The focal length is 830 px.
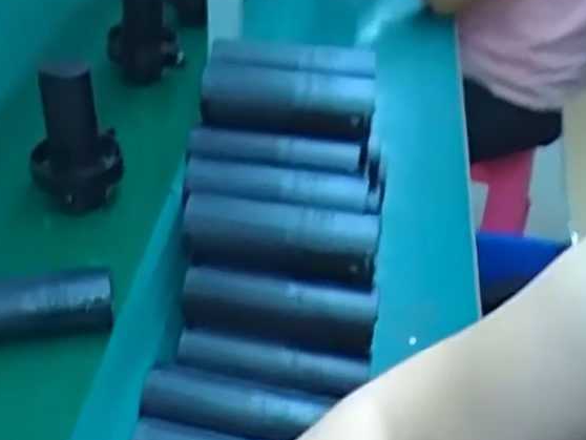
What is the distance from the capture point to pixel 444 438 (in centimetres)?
37.8

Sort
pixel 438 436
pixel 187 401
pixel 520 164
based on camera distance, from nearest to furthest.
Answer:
pixel 438 436 → pixel 187 401 → pixel 520 164

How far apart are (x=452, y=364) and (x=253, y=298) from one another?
34.1 cm

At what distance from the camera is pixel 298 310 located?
0.70 meters

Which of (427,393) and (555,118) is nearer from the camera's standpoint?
(427,393)

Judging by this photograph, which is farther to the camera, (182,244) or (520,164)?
(520,164)

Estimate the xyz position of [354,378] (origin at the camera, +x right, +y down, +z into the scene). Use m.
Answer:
(0.051, 0.133, 0.697)

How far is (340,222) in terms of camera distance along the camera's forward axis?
69.7cm

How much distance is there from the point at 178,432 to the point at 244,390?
0.07 m

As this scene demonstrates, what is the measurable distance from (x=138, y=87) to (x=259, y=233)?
0.63 meters

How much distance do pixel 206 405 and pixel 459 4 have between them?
1083 mm

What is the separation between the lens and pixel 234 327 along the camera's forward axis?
705 mm

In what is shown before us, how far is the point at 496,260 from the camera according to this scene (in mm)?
1485

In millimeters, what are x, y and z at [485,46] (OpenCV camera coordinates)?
(370, -333, 1586)

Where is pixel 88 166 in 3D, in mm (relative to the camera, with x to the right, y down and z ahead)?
(-226, -59, 930)

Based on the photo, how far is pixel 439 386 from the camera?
38.0cm

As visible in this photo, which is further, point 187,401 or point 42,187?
point 42,187

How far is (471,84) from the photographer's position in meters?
1.57

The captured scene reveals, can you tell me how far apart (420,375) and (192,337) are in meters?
0.36

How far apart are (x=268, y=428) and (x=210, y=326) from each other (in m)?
0.11

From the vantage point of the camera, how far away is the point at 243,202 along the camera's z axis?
2.327 feet

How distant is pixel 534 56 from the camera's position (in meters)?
1.67

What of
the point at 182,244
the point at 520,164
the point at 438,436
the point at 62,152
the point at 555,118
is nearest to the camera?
the point at 438,436
